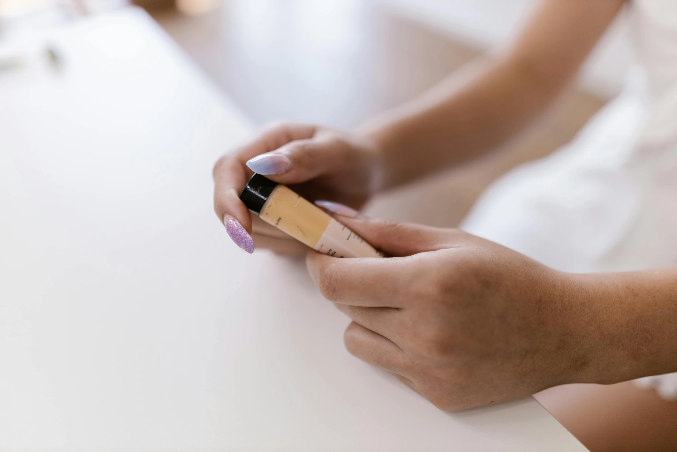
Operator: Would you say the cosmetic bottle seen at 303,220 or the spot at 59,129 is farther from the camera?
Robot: The spot at 59,129
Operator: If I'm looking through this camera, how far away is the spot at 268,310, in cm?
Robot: 26.1 centimeters
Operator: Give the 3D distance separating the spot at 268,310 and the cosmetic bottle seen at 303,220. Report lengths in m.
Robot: 0.050 meters
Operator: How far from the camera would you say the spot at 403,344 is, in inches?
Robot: 9.0 inches
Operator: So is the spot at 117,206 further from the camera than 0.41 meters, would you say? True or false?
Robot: False
